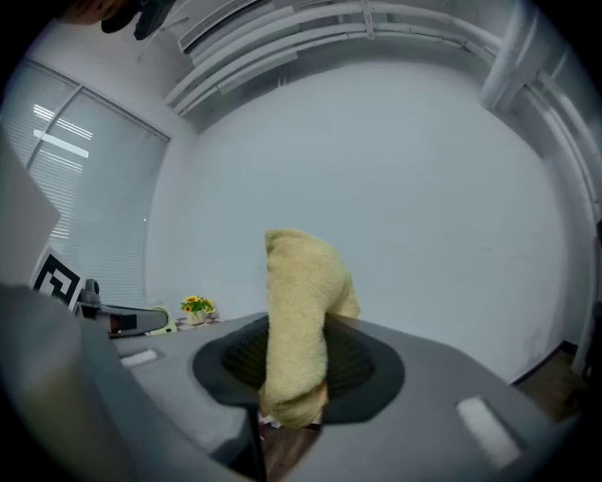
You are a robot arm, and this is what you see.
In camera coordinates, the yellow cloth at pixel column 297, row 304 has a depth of 0.09m.
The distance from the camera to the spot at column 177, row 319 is 0.69m.
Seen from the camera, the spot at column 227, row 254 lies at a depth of 0.82m.
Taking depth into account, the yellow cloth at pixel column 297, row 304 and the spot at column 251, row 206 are 0.81m apart.
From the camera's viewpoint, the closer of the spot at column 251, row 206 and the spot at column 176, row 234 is the spot at column 251, row 206.
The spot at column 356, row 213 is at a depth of 0.62m.
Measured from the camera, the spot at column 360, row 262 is 0.59m away.
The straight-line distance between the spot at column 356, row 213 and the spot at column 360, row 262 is 0.21m.
